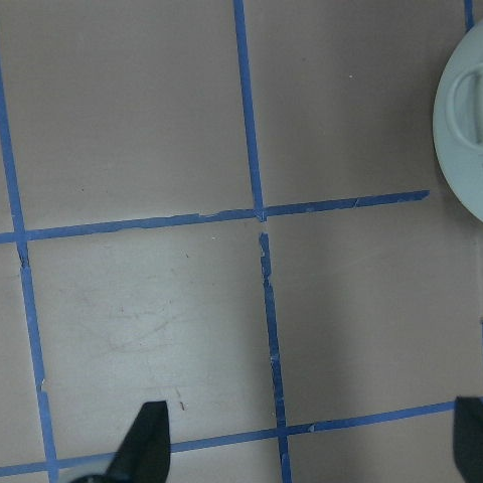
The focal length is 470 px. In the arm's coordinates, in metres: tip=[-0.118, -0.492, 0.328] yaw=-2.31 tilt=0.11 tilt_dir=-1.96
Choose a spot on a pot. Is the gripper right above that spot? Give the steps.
Pot: pixel (480, 171)
Going straight down, the gripper lands at: (249, 277)
Error right in the image ≈ 0.201 m
Error up in the image ≈ 0.102 m
Image right, in the arm's axes = (cos(yaw), sin(yaw)) = (cos(-2.31), sin(-2.31)) = (-0.674, -0.739)
Image up, in the arm's axes = (-sin(yaw), cos(yaw)) = (0.739, -0.674)
Move = error right · image right + error up · image up = 0.201 · (-0.674, -0.739) + 0.102 · (0.739, -0.674) = (-0.060, -0.217) m
New position = tip + move = (-0.118, -0.492) + (-0.060, -0.217) = (-0.178, -0.709) m
Length of the move = √((-0.060)² + (-0.217)²) = 0.225 m
Lined up (within 0.02 m)? 0.225 ≥ 0.02, so no
